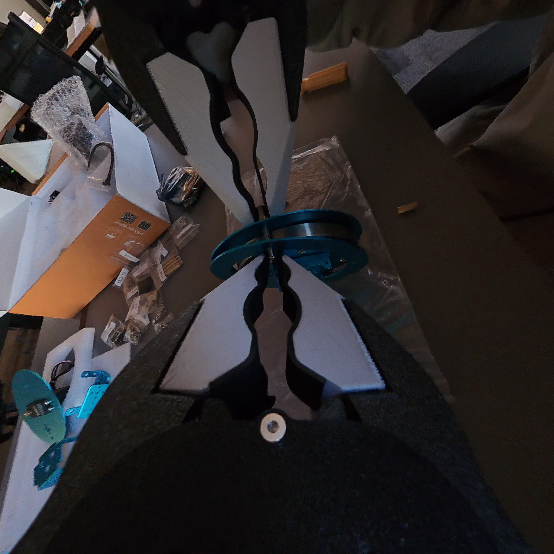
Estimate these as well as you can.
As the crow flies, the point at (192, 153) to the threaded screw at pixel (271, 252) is 69 mm.
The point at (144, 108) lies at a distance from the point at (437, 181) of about 233 mm.
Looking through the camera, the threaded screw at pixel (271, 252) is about 136 mm away.
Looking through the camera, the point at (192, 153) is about 127 mm away.
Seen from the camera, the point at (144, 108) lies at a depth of 118 mm.
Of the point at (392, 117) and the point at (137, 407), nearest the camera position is the point at (137, 407).
